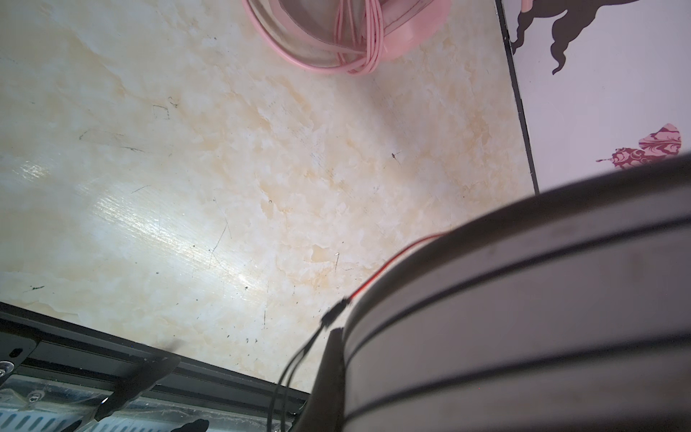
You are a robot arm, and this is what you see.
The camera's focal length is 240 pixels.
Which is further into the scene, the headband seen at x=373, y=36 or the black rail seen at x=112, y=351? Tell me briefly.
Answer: It's the black rail.
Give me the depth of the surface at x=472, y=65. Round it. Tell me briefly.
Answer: It's about 42cm away.
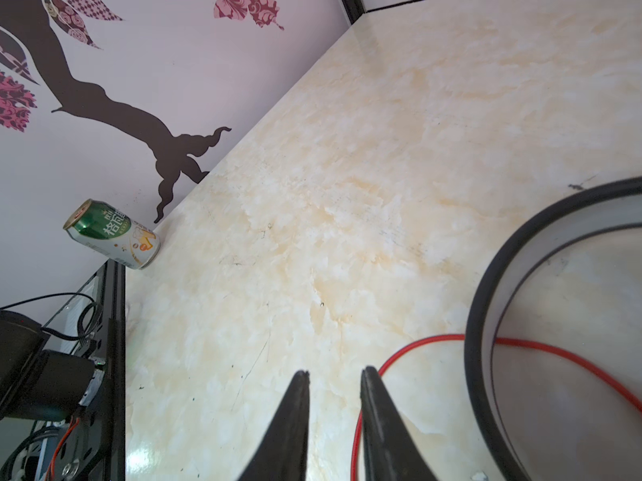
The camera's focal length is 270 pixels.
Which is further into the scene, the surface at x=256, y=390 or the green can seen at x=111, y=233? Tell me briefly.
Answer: It's the green can seen at x=111, y=233.
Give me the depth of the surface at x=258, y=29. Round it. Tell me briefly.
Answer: It's about 56cm away.
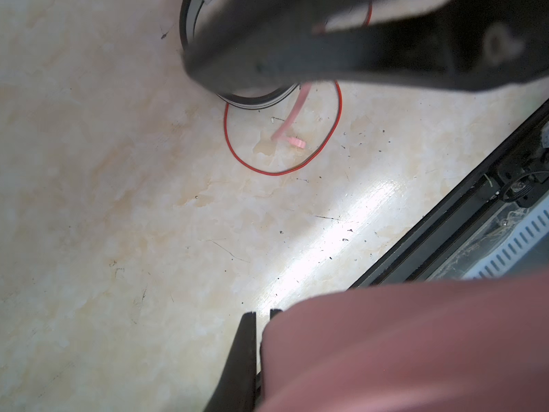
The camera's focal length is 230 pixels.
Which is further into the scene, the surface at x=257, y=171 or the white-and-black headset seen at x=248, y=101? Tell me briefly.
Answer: It's the surface at x=257, y=171.
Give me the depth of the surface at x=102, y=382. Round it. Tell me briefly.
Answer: It's about 31cm away.
